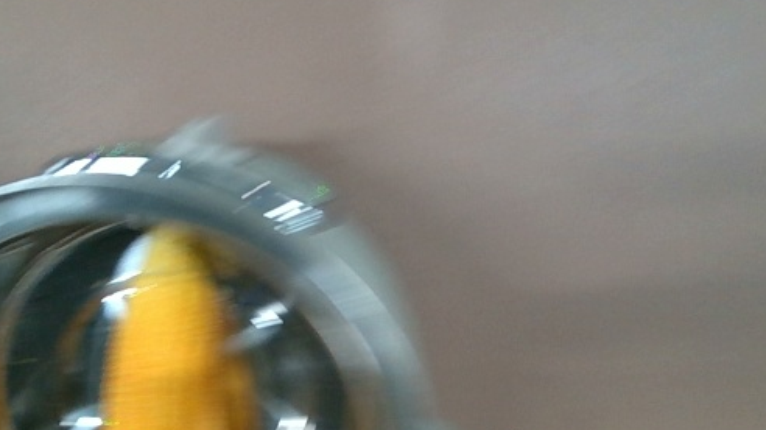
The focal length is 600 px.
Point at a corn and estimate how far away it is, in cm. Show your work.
Pixel: (162, 390)
Edges: (105, 411), (231, 416)
Apparent size = sqrt((231 - 105)**2 + (416 - 411)**2) = 126 px
Actual size ~ 5.5 cm
Distance = focal length * actual size / apparent size = 600 * 5.5 / 126 = 26.2 cm
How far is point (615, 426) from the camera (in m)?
0.361
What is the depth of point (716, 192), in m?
0.341
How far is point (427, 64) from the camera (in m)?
0.333
